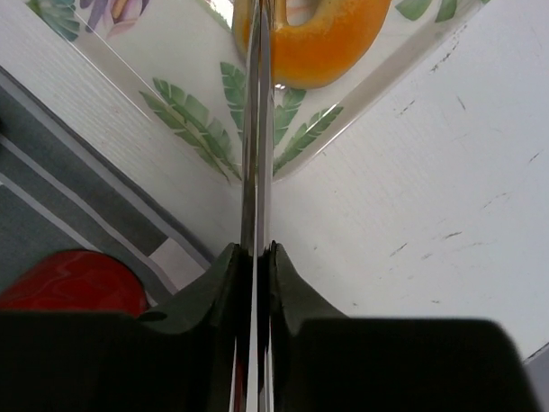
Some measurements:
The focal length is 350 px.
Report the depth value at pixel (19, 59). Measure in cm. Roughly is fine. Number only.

19

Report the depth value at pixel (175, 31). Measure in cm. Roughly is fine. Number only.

20

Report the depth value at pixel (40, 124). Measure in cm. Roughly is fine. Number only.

19

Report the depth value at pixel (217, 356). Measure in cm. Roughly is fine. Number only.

8

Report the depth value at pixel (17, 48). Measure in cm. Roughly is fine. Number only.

19

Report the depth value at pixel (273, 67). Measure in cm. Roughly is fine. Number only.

18

